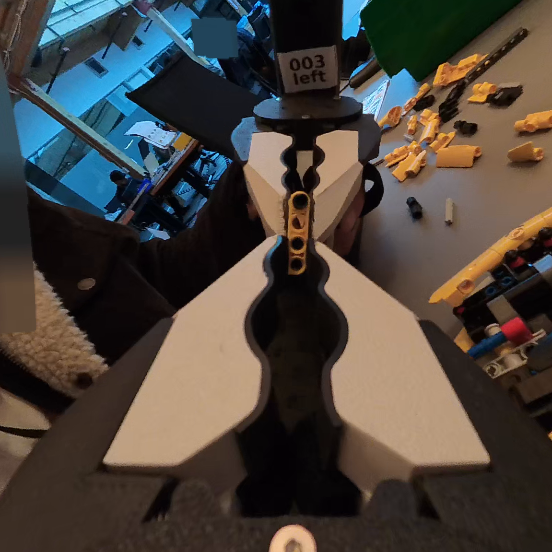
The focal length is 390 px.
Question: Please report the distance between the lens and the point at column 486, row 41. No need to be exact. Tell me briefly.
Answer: Maybe 0.38 m.

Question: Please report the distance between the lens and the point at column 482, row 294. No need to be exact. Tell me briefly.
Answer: Maybe 0.18 m.

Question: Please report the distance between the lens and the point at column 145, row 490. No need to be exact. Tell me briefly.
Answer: Maybe 0.06 m.

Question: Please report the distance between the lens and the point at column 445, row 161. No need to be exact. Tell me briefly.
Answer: Maybe 0.30 m.

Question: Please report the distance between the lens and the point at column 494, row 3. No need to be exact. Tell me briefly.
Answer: Maybe 0.37 m.

